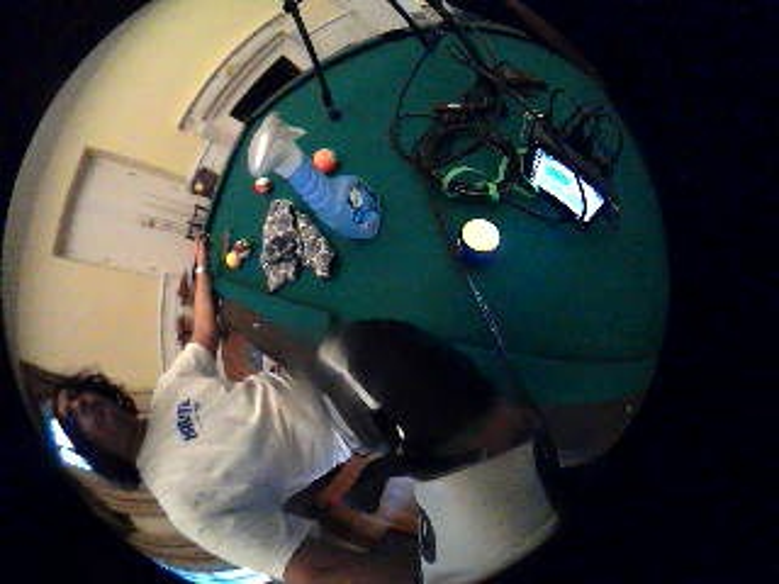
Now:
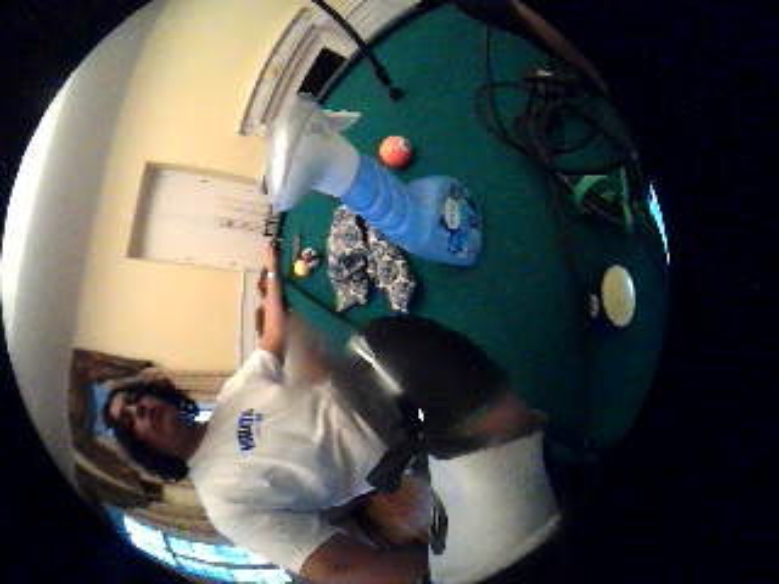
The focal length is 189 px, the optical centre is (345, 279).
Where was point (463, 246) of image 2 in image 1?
[364, 220]
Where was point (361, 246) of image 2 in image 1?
[292, 230]
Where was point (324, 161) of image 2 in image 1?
[281, 157]
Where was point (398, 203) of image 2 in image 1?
[321, 187]
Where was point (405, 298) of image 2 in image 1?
[326, 264]
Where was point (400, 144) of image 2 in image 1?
[329, 156]
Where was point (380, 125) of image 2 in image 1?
[318, 139]
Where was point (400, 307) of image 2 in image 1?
[322, 272]
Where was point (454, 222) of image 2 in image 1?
[357, 202]
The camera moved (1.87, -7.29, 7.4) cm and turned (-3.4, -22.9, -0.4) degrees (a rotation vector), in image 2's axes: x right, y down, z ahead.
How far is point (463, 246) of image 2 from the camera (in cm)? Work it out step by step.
In image 1: (364, 220)
Lens distortion: too large to triangulate
Estimated depth ≈ 17.2 cm
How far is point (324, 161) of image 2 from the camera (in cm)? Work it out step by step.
In image 1: (281, 157)
Lens distortion: too large to triangulate
Estimated depth ≈ 9.7 cm
